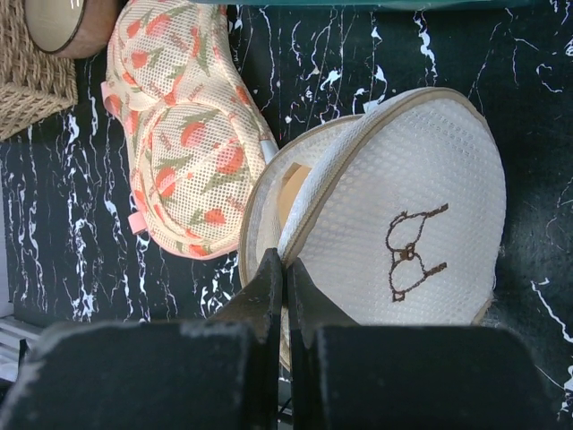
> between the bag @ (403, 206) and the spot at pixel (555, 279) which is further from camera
The spot at pixel (555, 279).
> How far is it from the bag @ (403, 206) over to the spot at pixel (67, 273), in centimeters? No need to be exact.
56 cm.
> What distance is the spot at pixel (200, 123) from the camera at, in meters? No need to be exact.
0.32 m.
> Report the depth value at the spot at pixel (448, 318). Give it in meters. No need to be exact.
0.19 m.
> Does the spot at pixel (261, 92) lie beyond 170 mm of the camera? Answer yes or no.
Yes.
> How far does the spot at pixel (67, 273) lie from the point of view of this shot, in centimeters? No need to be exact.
54 cm.
